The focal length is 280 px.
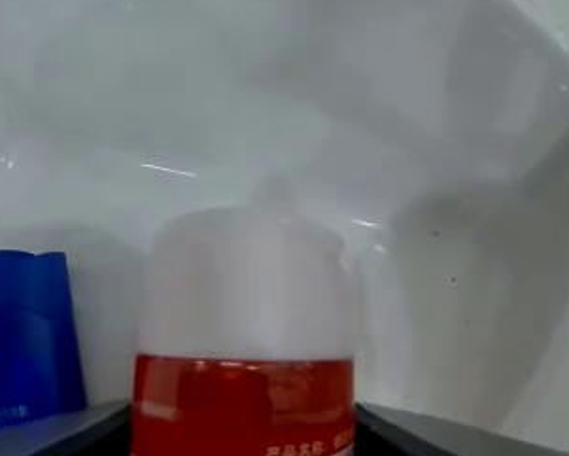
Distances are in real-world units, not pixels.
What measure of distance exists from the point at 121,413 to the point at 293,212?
0.094 metres

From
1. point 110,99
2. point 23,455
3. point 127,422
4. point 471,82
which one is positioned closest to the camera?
point 23,455

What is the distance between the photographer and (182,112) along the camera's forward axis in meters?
0.105

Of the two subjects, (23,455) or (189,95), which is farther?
(189,95)

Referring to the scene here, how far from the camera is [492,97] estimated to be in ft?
0.269

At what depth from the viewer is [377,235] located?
11.5 cm

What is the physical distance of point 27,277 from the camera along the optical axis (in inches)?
3.12

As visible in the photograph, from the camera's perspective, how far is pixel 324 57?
0.291 ft

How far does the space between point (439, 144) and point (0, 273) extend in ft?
0.538

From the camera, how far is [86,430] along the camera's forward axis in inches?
1.98

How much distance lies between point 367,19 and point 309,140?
0.147 feet

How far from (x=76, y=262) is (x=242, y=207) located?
76 mm

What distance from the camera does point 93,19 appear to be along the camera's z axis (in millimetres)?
84

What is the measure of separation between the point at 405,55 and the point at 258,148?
0.198ft

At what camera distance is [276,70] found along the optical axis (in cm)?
9.4

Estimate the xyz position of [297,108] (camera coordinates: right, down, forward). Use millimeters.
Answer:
(5, -42, 100)

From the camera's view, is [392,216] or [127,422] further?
[392,216]

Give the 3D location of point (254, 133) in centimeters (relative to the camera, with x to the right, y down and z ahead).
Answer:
(-1.1, -3.6, 10.8)

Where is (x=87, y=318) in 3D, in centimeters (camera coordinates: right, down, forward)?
(-8.0, 3.6, 9.7)

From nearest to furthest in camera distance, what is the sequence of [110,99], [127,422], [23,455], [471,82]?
[23,455], [127,422], [471,82], [110,99]

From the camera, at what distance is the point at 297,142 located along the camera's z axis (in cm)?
10.8

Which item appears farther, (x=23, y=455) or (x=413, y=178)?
(x=413, y=178)

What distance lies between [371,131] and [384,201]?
0.090 feet
